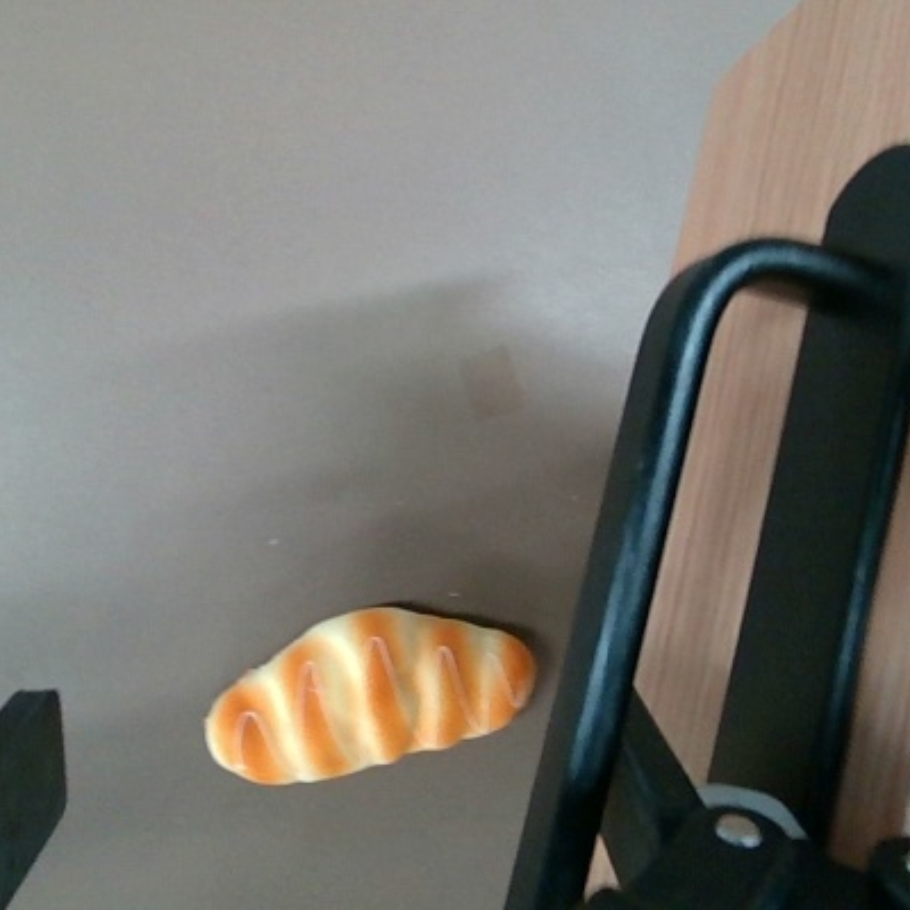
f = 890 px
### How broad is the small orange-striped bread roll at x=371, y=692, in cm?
6.0 cm

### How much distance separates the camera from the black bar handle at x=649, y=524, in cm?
12.0 cm

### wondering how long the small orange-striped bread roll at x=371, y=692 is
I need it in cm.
13.4 cm

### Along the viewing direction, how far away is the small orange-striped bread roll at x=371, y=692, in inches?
13.5 in

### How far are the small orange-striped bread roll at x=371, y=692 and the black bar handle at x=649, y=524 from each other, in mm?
249 mm

